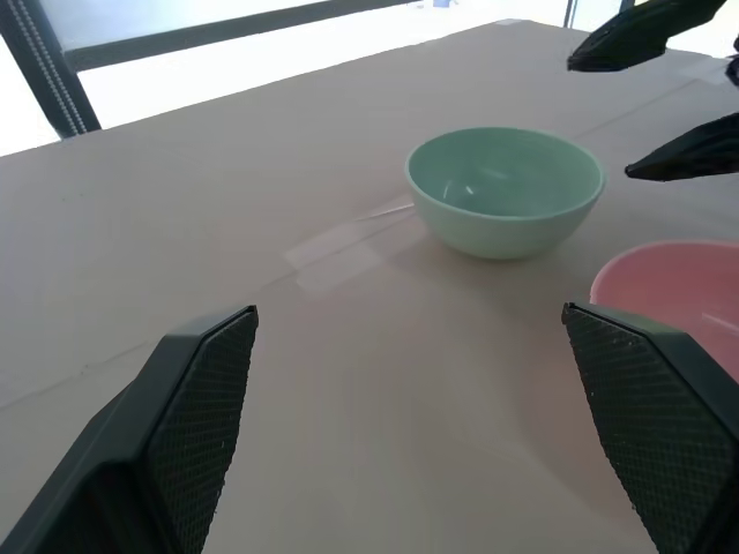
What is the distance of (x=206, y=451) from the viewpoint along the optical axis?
0.072 metres

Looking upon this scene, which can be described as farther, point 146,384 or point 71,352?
point 71,352

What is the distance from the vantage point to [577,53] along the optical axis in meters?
0.254

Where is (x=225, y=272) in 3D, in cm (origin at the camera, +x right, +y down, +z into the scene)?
(-11.1, -0.5, 35.1)

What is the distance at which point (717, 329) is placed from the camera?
254 mm

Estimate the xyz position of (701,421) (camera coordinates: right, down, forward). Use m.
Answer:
(0.046, 0.020, 0.062)

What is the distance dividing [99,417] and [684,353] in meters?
0.088

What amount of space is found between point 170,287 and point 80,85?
0.589 metres

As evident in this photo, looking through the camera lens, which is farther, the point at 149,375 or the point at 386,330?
the point at 386,330

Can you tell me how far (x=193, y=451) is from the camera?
0.068m

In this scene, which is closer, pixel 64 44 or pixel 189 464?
pixel 189 464

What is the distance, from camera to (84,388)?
0.905 ft

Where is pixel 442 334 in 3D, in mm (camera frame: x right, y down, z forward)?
(45, 34, 282)

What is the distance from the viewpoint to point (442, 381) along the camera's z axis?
0.256m

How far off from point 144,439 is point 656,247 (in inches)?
10.57

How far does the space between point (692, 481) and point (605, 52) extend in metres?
0.249

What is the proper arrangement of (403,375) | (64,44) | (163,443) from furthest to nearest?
(64,44) > (403,375) > (163,443)

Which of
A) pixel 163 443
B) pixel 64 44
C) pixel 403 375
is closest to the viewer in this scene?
pixel 163 443

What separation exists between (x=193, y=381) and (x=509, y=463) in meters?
0.189

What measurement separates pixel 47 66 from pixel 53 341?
0.594 meters

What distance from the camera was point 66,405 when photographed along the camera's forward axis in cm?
26.7

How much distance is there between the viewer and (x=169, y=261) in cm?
36.9

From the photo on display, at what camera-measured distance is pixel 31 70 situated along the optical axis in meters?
0.679
